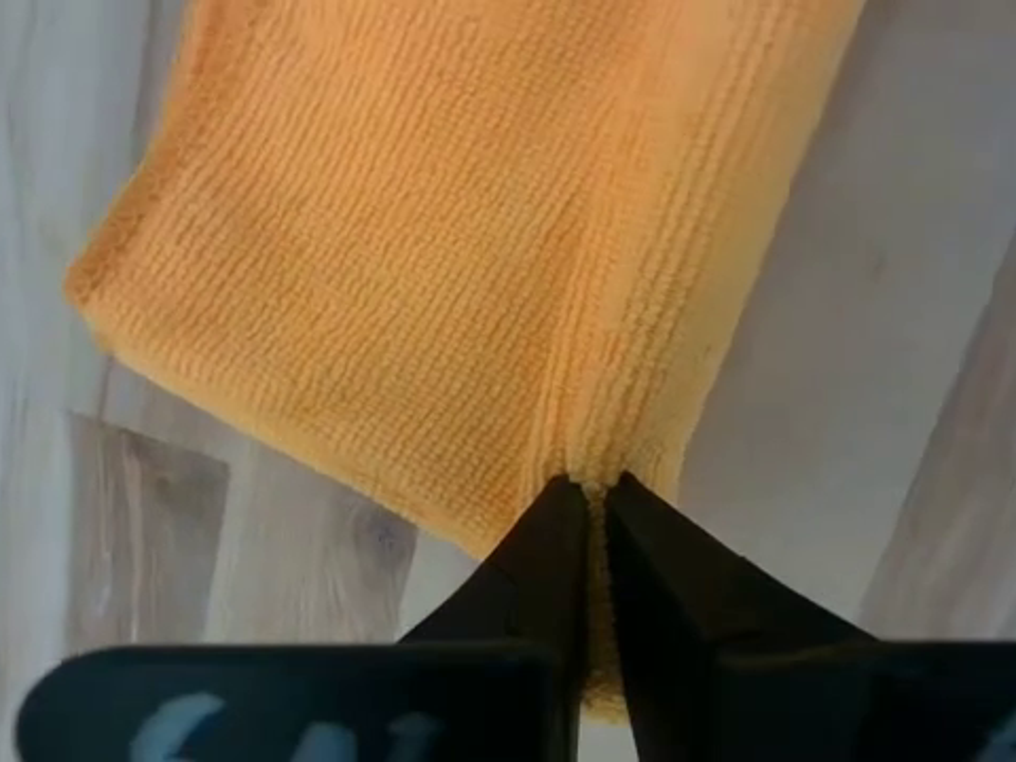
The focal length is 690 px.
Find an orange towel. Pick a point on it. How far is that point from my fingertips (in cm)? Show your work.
Where the fingertips would meet: pixel (588, 508), depth ≈ 11.0 cm
Orange towel: pixel (422, 257), depth ≈ 12.1 cm
Ahead = object depth − fingertip depth = 12.1 − 11.0 = 1.1 cm
Right of the fingertips ≈ -2.8 cm
Down from the fingertips ≈ -4.2 cm
Total distance = √(ahead² + right² + down²) = √(1.1² + (-2.8)² + (-4.2)²) = 5.2 cm
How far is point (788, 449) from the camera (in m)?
0.12
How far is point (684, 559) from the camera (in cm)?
7.5
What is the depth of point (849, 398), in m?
0.12
